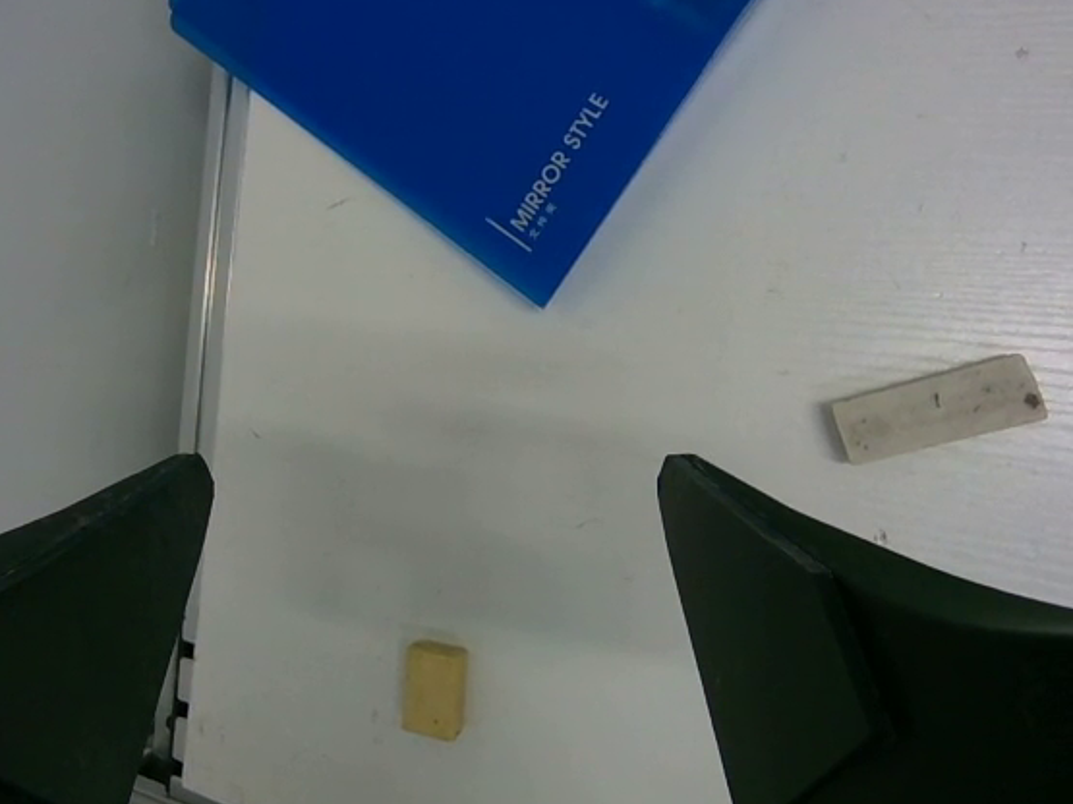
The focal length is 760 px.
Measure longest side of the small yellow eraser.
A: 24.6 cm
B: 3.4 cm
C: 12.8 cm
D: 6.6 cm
B
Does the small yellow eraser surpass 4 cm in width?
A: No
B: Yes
A
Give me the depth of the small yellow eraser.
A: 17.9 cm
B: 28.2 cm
B
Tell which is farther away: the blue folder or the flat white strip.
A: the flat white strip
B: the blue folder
B
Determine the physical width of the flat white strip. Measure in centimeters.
2.1 cm
